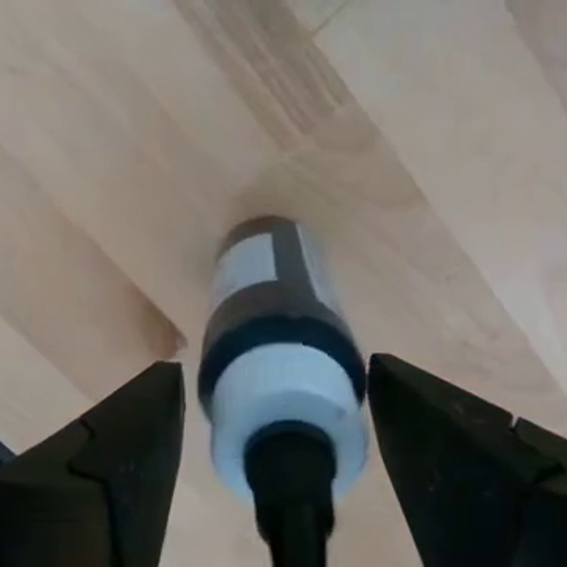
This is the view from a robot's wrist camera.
Tell me if the tool tip is pointed at the dark bottle @ 265,292 with no more than 4 centimeters of miss.
Yes.
